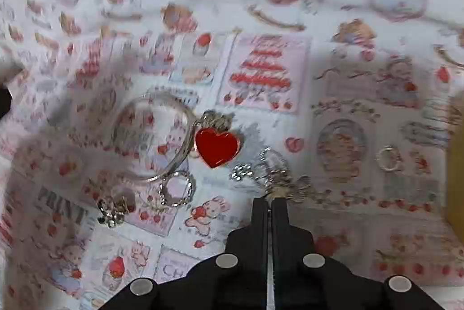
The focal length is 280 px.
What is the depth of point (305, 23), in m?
0.177
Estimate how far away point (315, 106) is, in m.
0.166
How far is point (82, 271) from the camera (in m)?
0.122
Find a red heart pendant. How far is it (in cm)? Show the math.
Pixel: (217, 149)
Edges: (198, 153), (234, 135)
Span in pixels = sqrt((234 - 198)^2 + (153 - 135)^2) = 40 px
Actual span: about 2.3 cm
Distance = focal length * actual span / span in pixels = 280 * 2.3 / 40 = 16.1 cm
